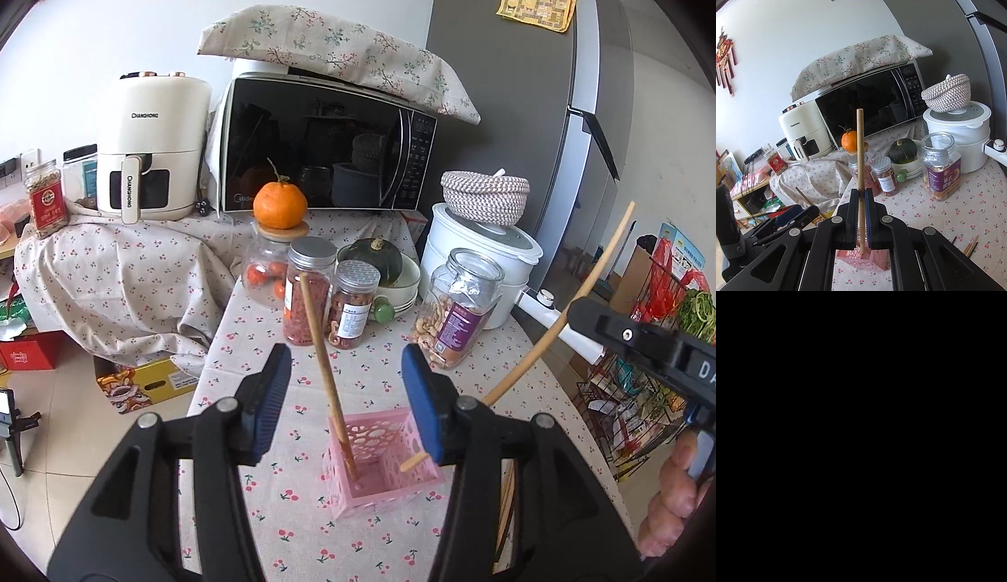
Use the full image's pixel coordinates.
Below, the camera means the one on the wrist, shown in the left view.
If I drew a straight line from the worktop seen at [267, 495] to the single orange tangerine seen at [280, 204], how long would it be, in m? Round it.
0.36 m.

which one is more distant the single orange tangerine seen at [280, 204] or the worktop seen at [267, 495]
The single orange tangerine.

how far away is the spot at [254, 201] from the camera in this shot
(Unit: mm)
377 mm.

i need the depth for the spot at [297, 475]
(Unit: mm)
232 mm.

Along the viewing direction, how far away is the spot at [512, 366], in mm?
431 mm.

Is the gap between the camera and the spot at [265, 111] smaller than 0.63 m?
Yes.

